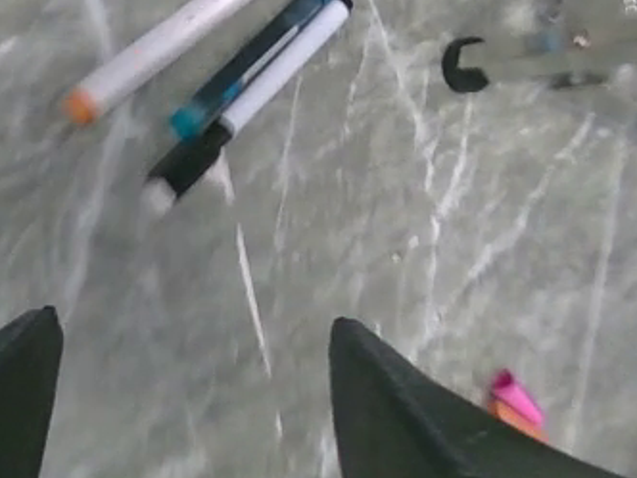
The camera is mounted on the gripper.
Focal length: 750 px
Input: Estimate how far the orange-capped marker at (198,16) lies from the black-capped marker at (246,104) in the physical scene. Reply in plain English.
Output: Straight-line distance, the black-capped marker at (246,104) to the orange-capped marker at (198,16): 3.5 centimetres.
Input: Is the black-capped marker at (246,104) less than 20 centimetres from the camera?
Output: no
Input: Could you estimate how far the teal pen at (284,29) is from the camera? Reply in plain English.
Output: By my estimate, the teal pen at (284,29) is 27.6 centimetres from the camera.
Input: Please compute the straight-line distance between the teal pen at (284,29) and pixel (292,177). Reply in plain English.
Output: A straight line from the teal pen at (284,29) to pixel (292,177) would be 5.6 centimetres long.
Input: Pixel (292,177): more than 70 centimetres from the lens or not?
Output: no
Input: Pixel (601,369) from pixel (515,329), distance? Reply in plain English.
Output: Pixel (515,329) lies at a distance from pixel (601,369) of about 6.5 centimetres.
